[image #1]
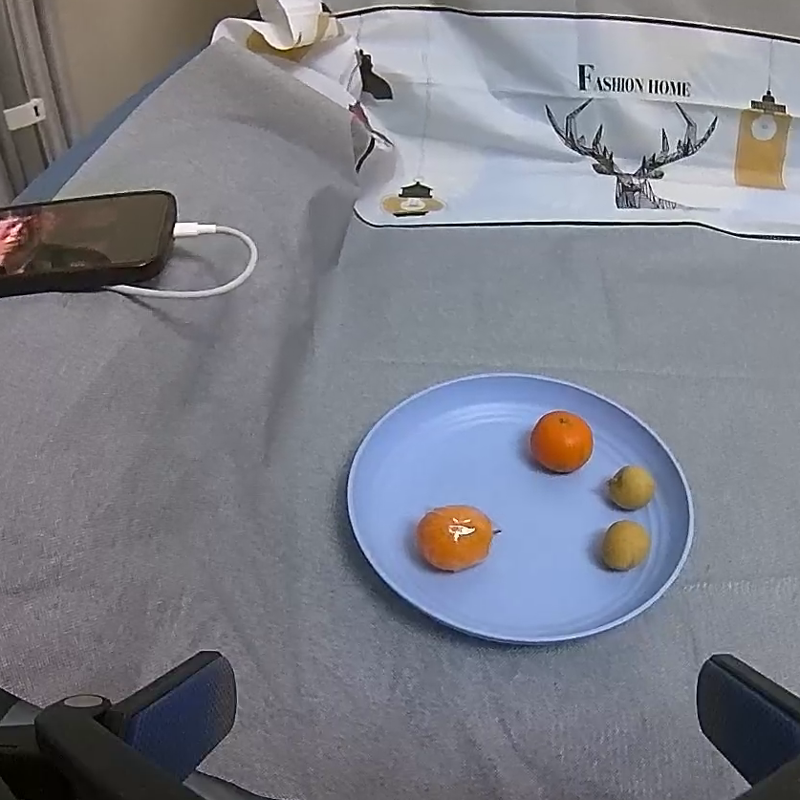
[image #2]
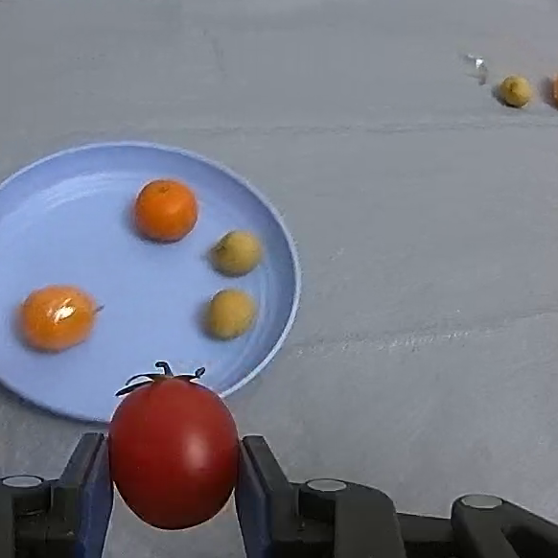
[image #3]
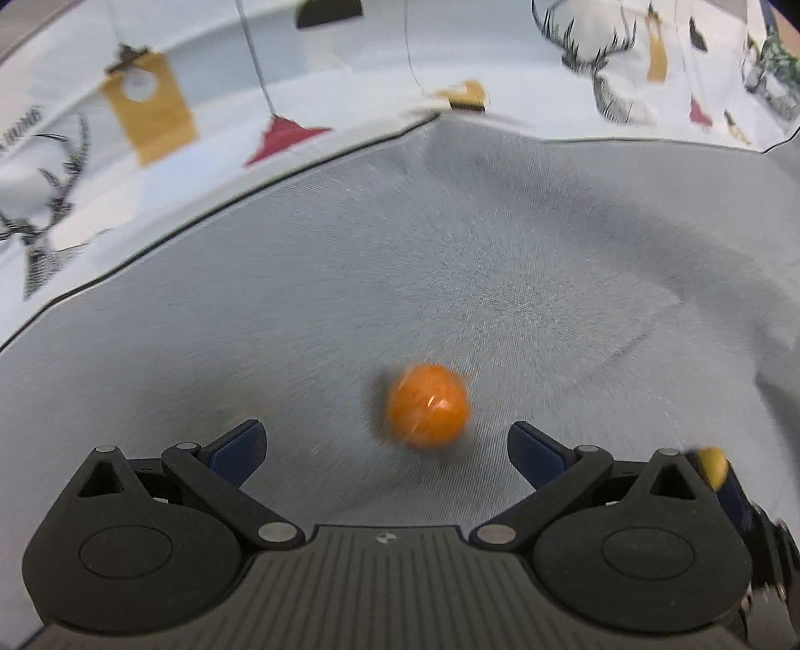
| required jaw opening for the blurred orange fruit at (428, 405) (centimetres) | 3.6 |
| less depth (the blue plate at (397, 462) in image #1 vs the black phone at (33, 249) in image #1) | black phone |
